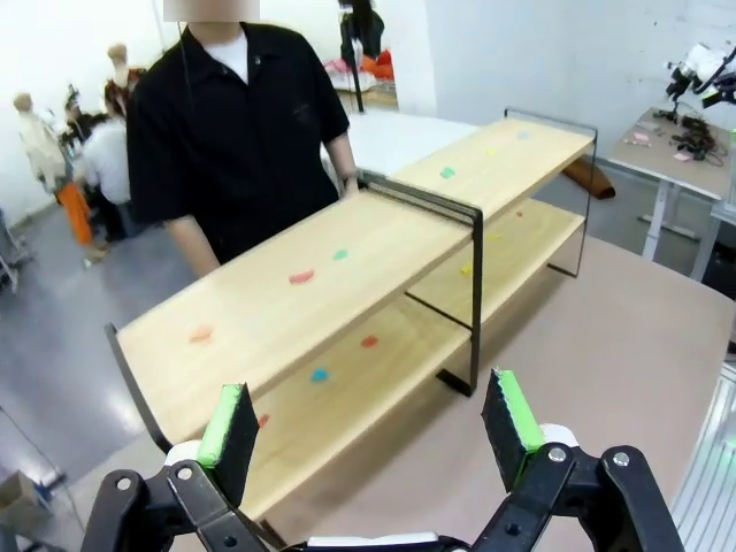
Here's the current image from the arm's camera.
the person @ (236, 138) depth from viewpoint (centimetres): 72.7
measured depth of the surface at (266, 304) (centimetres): 42.4
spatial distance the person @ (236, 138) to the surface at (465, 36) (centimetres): 182.4
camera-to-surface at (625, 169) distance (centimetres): 284.3
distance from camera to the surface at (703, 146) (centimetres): 158.1
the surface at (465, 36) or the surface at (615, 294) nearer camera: surface at (615, 294)
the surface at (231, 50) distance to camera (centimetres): 66.4
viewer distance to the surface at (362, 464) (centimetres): 61.6
